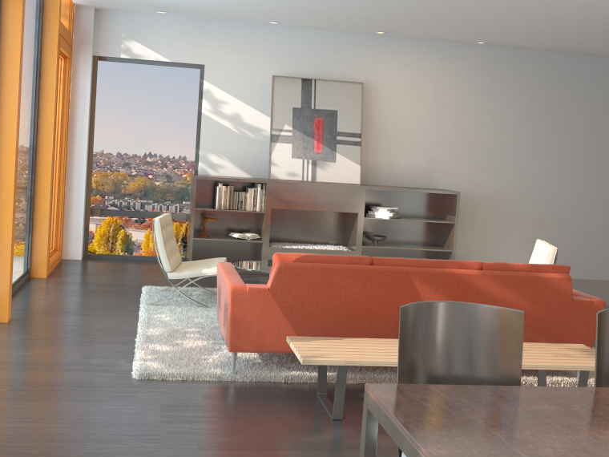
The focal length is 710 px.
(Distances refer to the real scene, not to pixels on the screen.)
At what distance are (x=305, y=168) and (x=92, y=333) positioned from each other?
4.24 meters

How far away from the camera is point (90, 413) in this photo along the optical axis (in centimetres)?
389

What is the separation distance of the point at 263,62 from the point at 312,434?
6216 millimetres

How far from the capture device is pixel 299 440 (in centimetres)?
378

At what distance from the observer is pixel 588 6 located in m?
7.11

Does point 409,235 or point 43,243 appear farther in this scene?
point 409,235

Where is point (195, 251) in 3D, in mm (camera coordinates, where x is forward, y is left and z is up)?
(9084, 1394, -293)

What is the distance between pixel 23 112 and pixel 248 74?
3276 mm

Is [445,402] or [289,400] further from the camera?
[289,400]

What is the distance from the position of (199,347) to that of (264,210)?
3.71 metres

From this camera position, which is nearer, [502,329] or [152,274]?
[502,329]

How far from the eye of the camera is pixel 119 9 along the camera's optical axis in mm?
8546

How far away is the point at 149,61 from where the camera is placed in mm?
8888

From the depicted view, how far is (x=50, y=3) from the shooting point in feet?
23.6

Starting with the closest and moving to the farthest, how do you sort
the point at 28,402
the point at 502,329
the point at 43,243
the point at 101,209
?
the point at 502,329 < the point at 28,402 < the point at 43,243 < the point at 101,209

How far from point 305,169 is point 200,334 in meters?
3.92

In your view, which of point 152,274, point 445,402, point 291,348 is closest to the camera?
point 445,402

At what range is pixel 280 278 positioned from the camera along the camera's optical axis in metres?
4.53

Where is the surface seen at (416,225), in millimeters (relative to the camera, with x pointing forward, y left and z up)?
(9651, -1495, 42)

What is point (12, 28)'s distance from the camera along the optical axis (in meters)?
5.35

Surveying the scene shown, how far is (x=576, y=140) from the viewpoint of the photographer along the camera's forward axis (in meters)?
10.1

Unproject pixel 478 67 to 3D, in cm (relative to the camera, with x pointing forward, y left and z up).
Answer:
(974, -237, 219)

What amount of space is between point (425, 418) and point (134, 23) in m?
7.68
